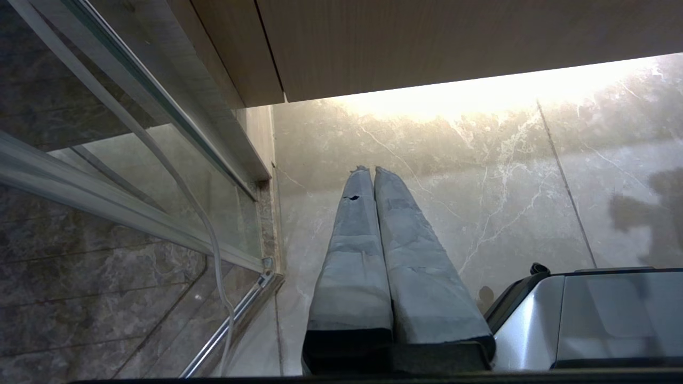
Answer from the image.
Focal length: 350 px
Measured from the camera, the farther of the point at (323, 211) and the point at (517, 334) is the point at (323, 211).
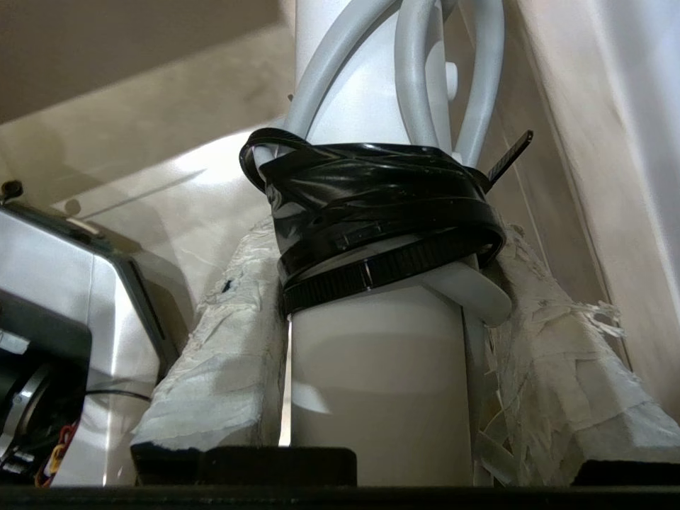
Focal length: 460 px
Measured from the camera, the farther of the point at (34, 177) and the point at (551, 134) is the point at (34, 177).
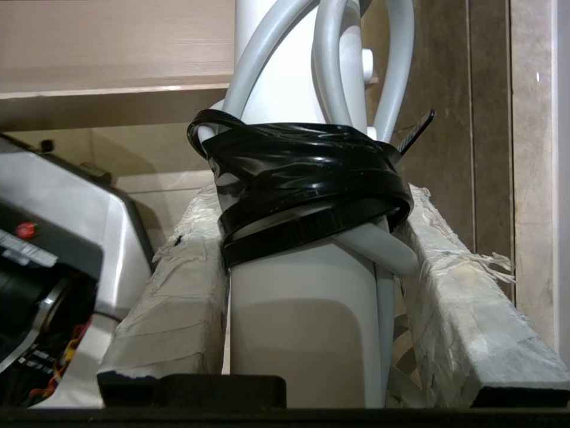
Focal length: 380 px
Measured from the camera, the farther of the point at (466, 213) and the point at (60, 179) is the point at (60, 179).
